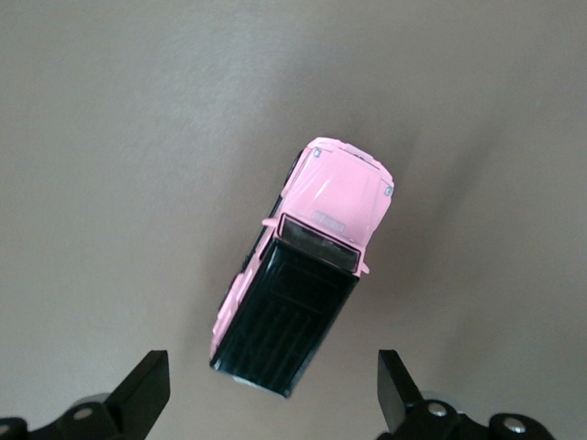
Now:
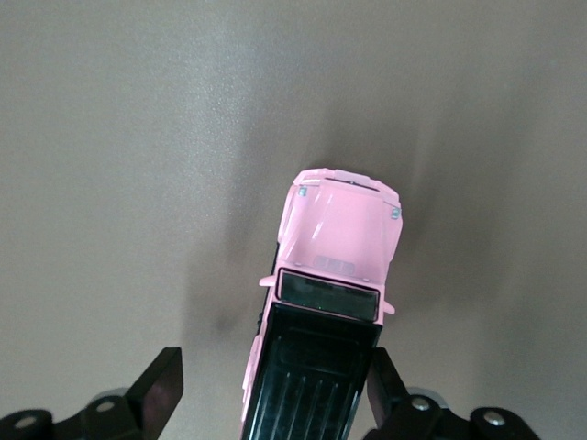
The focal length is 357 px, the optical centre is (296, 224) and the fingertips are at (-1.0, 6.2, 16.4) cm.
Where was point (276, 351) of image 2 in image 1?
[266, 280]
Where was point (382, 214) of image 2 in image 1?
[377, 188]
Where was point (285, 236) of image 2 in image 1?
[293, 187]
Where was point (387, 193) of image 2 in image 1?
[385, 173]
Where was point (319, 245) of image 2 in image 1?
[320, 202]
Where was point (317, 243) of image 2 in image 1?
[319, 200]
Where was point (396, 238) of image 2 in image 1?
[383, 213]
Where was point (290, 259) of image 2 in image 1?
[292, 208]
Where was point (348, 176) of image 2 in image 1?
[356, 151]
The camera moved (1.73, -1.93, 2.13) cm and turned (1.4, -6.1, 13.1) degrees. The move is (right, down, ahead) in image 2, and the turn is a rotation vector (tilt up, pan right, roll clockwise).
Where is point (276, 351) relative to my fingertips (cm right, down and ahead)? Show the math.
In image 1: (266, 280)
Lens distortion: small
With the camera's turn undone = (266, 280) rotated by (-1.4, 6.1, -13.1) degrees = (318, 290)
Parallax in y = 290 - 351 = -61 px
Pixels from centre = 290 - 224 = 66 px
Depth = (focal length * move down - pixels from centre * move ahead) / parallax = (357 * (-1.93) - 66 * 2.13) / (-61) = (-689.01 - 140.58) / (-61) = -829.59 / (-61) = 13.6 cm
Right of the camera = (x - centre x) * depth / focal length = (276 - 296) * 13.6 / 357 = -0.8 cm
Down from the camera = (y - centre y) * depth / focal length = (351 - 224) * 13.6 / 357 = 4.8 cm
Offset = (right, down, depth) - fingertips = (-0.8, 4.8, 13.6) - (-1.0, 6.2, 16.4) = (0.2, -1.4, -2.8) cm
Between the fingers? maybe
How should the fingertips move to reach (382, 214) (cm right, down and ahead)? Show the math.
In image 1: (377, 188)
Lens distortion: small
With the camera's turn undone = (377, 188) rotated by (-1.4, 6.1, -13.1) degrees = (408, 174)
Parallax in y = 174 - 214 = -40 px
Pixels from centre = 174 - 224 = -50 px
Depth = (focal length * move down - pixels from centre * move ahead) / parallax = (357 * (-1.93) - (-50) * 2.13) / (-40) = (-689.01 - (-106.5)) / (-40) = -582.51 / (-40) = 14.6 cm
Right of the camera = (x - centre x) * depth / focal length = (382 - 296) * 14.6 / 357 = 3.5 cm
Down from the camera = (y - centre y) * depth / focal length = (214 - 224) * 14.6 / 357 = -0.4 cm
Offset = (right, down, depth) - fingertips = (3.5, -0.4, 14.6) - (-1.0, 6.2, 16.4) = (4.5, -6.6, -1.8) cm
Between the fingers? no
